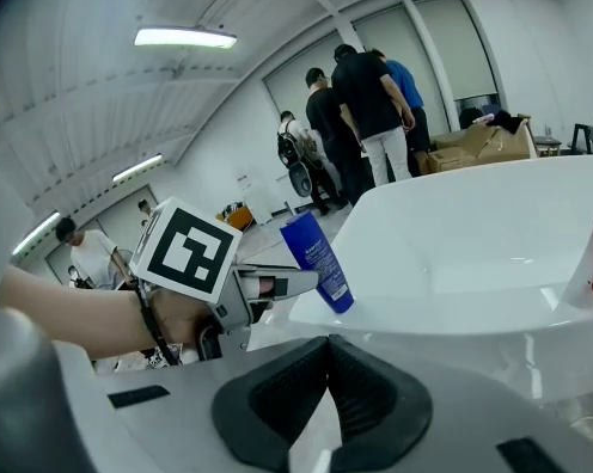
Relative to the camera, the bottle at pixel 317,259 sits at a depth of 24.7 centimeters.
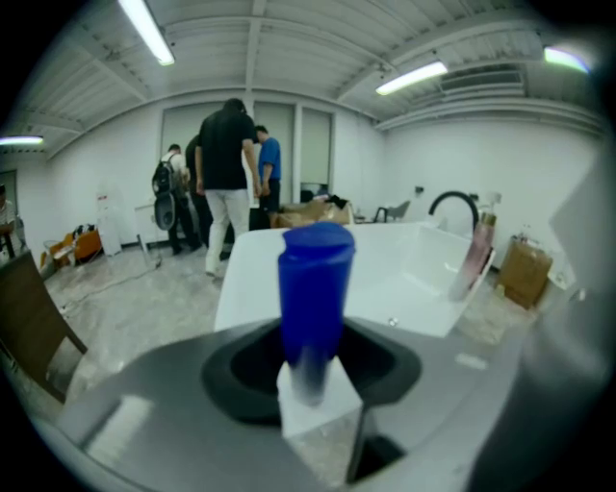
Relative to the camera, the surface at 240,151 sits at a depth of 92.1 centimeters.
